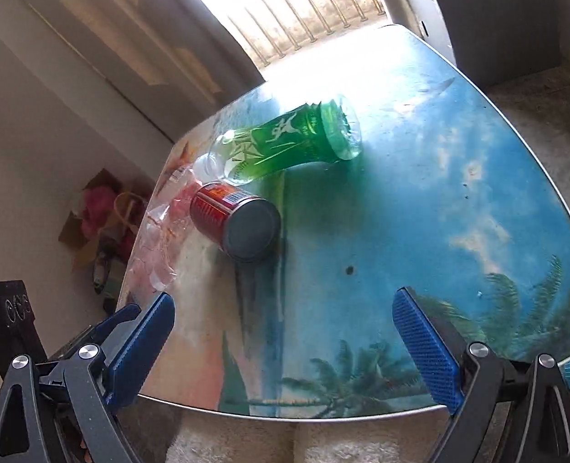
pixel of the bag = [161, 244]
tape visible = No
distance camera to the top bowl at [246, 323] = Not in view
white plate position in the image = Can't see any white plate
can (x, y) = [234, 221]
